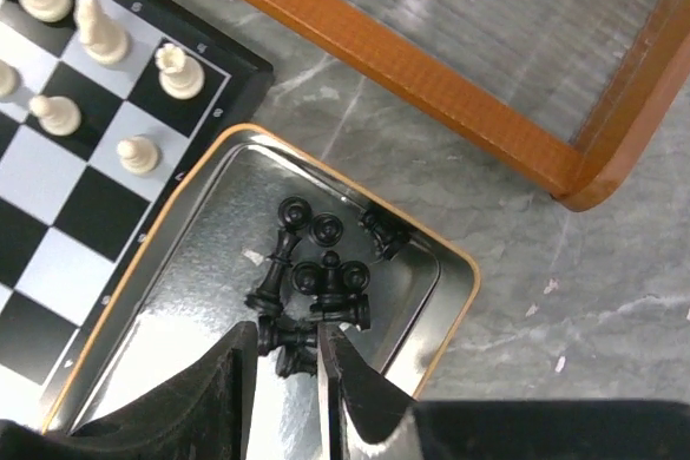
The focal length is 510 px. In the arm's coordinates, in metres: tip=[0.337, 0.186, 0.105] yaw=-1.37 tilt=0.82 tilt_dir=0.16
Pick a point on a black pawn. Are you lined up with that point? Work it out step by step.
Black pawn: pixel (264, 303)
Spot straight below the gripper: (286, 304)
Gap right in the image ≈ -0.009 m
Gap up in the image ≈ 0.001 m
Image right, in the arm's axes = (cos(yaw), sin(yaw)) = (cos(-1.37), sin(-1.37)) = (0.199, -0.980)
Image up, in the arm's axes = (-sin(yaw), cos(yaw)) = (0.980, 0.199)
Move = gap right × image right + gap up × image up = -0.009 × (0.199, -0.980) + 0.001 × (0.980, 0.199) = (-0.001, 0.009) m
Goal = tip + move = (0.337, 0.186) + (-0.001, 0.009) = (0.336, 0.195) m
Length of the move = √((-0.001)² + 0.009²) = 0.009 m
Lined up (within 0.02 m)? 0.009 < 0.02, so yes
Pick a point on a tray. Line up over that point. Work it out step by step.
Tray: pixel (198, 265)
Spot straight below the gripper: (286, 304)
Gap right in the image ≈ -0.040 m
Gap up in the image ≈ 0.017 m
Image right, in the arm's axes = (cos(yaw), sin(yaw)) = (cos(-1.37), sin(-1.37)) = (0.199, -0.980)
Image up, in the arm's axes = (-sin(yaw), cos(yaw)) = (0.980, 0.199)
Move = gap right × image right + gap up × image up = -0.040 × (0.199, -0.980) + 0.017 × (0.980, 0.199) = (0.009, 0.043) m
Goal = tip + move = (0.337, 0.186) + (0.009, 0.043) = (0.346, 0.229) m
Length of the move = √(0.009² + 0.043²) = 0.044 m
Lined up before the move (within 0.02 m)? 0.044 ≥ 0.02, so no
